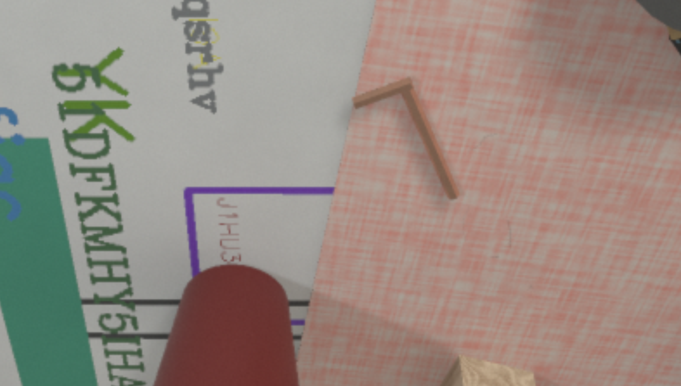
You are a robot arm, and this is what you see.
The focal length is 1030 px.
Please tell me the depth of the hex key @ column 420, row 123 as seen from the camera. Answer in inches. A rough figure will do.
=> Looks like 16in.
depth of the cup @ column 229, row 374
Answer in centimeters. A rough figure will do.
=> Close to 39cm.
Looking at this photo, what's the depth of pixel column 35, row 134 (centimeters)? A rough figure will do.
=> It's about 41cm away.
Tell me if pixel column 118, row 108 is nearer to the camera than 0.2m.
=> no
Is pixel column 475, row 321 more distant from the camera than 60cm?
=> no
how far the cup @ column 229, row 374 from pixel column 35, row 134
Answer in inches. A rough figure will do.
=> 5in
